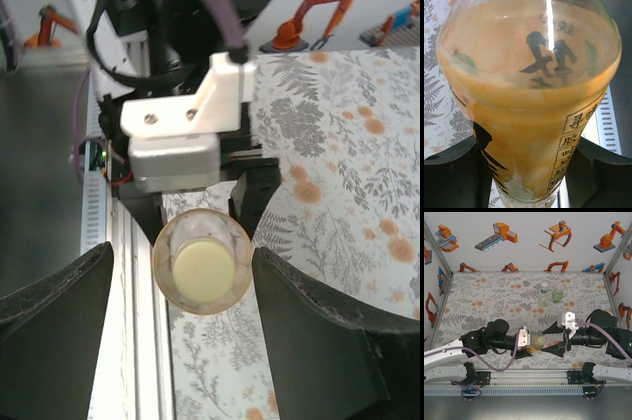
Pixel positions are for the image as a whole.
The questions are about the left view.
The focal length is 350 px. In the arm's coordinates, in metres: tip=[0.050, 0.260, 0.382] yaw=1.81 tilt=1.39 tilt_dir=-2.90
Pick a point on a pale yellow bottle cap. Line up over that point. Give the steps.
Pale yellow bottle cap: pixel (203, 269)
Going straight down, the gripper lands at: (182, 262)
Gap right in the picture ≈ 0.010 m
Gap up in the picture ≈ -0.002 m
Picture right, in the arm's axes = (cos(yaw), sin(yaw)) = (cos(1.81), sin(1.81)) = (-0.237, 0.972)
Picture up, in the arm's axes = (-sin(yaw), cos(yaw)) = (-0.972, -0.237)
Move = gap right · picture right + gap up · picture up = 0.010 · (-0.237, 0.972) + (-0.002) · (-0.972, -0.237) = (0.000, 0.010) m
Goal = tip + move = (0.050, 0.260) + (0.000, 0.010) = (0.050, 0.270) m
Length of the move = √(0.000² + 0.010²) = 0.010 m
Lined up before moving (within 0.02 m)? 0.010 < 0.02, so yes
